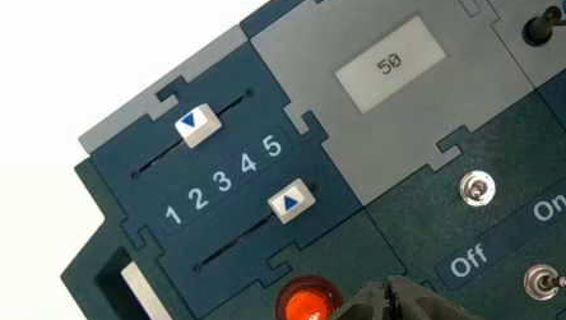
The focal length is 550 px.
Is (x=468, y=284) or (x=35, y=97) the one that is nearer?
(x=468, y=284)

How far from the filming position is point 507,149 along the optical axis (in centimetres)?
26.2

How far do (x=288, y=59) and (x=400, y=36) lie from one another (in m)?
0.057

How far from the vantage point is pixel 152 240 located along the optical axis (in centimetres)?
29.2

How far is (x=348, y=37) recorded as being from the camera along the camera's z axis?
0.924 feet

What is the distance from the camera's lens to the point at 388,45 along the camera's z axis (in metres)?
0.278

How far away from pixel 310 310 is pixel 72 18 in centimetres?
26.0

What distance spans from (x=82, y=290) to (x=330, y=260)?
0.132m

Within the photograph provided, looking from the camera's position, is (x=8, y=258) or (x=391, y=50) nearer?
(x=391, y=50)

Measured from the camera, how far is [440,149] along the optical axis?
26.9 cm

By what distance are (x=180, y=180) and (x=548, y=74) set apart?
0.192 m

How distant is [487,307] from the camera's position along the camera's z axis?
0.258 metres

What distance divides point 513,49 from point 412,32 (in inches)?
1.98

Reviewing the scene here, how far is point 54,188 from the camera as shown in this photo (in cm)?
38.9

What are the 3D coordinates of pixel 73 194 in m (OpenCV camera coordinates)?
(-0.138, 0.024, 0.387)

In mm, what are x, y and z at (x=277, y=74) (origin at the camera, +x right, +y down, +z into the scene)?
(-2, -43, 287)

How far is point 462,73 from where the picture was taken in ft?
0.885

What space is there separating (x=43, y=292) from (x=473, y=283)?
0.284 metres

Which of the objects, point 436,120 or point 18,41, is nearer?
point 436,120

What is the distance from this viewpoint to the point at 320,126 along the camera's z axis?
0.920 feet

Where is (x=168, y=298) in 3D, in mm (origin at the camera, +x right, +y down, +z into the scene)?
(-58, 72, 289)
